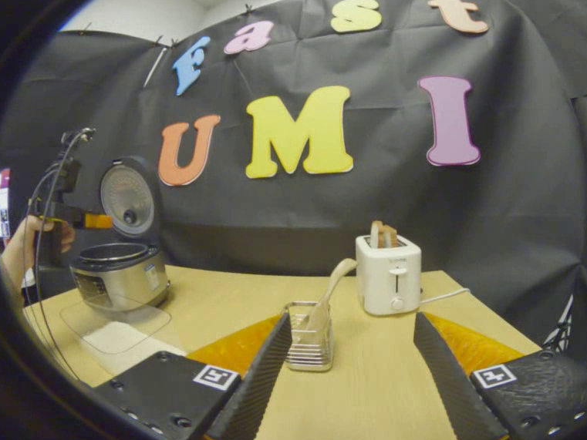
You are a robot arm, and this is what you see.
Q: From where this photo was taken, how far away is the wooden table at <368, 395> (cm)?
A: About 24.7 cm.
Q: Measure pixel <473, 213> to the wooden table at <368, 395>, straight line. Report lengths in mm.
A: About 593 mm.
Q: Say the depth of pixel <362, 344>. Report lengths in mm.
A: About 380 mm.
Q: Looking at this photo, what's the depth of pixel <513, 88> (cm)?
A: About 43.4 cm.
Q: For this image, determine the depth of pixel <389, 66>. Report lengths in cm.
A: About 61.1 cm.
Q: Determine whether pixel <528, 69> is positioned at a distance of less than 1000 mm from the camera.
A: Yes.
